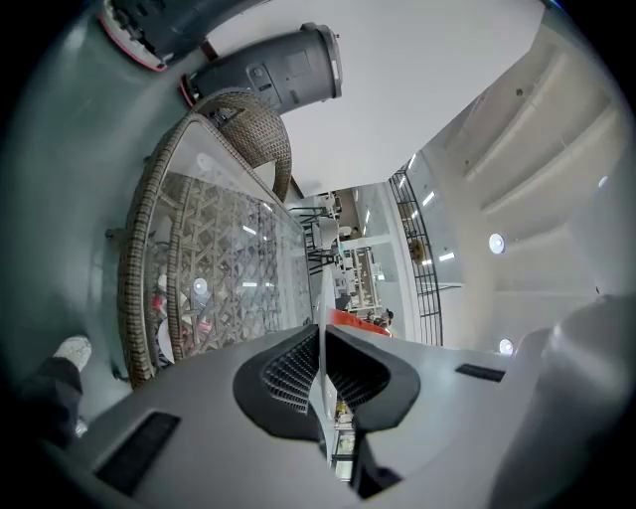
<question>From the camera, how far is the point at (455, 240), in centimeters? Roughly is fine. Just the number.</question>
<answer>397</answer>
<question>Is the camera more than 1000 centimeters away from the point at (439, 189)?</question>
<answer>No</answer>
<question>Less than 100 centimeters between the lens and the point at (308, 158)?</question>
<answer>No</answer>
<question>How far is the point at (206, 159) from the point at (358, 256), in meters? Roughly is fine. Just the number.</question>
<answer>4.57</answer>
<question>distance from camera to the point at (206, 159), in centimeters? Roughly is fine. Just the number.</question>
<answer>18</answer>
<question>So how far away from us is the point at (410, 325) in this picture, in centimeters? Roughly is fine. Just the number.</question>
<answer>354</answer>
